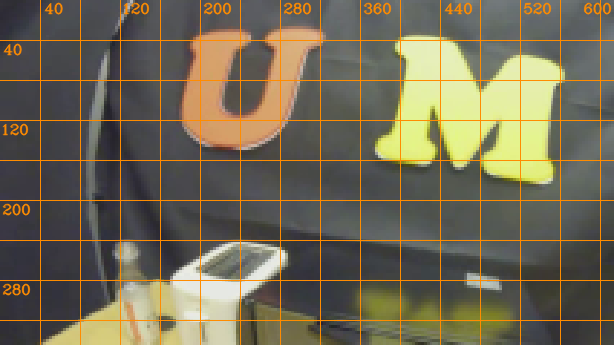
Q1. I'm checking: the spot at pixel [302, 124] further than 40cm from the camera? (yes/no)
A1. Yes.

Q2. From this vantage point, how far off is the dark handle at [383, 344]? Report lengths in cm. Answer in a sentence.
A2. Measured from the camera, the dark handle at [383, 344] is 27.6cm away.

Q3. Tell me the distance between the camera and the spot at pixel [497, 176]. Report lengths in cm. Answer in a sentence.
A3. By my estimate, the spot at pixel [497, 176] is 59.0cm from the camera.

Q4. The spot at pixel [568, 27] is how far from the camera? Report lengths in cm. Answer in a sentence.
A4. From the lens, the spot at pixel [568, 27] is about 55.1cm away.

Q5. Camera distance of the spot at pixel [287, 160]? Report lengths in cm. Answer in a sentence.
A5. Measured from the camera, the spot at pixel [287, 160] is 70.5cm away.

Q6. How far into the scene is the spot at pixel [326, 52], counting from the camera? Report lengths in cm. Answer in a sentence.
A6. The depth of the spot at pixel [326, 52] is 69.5cm.

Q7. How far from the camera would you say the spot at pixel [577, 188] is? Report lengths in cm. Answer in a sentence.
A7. The z-distance from the camera to the spot at pixel [577, 188] is 53.3cm.

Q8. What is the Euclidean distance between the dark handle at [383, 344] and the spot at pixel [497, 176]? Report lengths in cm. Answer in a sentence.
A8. As the crow flies, the dark handle at [383, 344] to the spot at pixel [497, 176] is 46.2cm.

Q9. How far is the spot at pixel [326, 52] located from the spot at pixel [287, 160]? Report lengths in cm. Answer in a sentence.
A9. Between the spot at pixel [326, 52] and the spot at pixel [287, 160], the distance is 26.4cm.

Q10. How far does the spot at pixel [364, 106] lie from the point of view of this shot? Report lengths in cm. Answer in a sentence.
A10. Relative to the camera, the spot at pixel [364, 106] sits at a depth of 67.0cm.

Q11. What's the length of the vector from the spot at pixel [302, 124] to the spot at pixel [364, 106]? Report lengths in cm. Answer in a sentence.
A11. As the crow flies, the spot at pixel [302, 124] to the spot at pixel [364, 106] is 12.7cm.

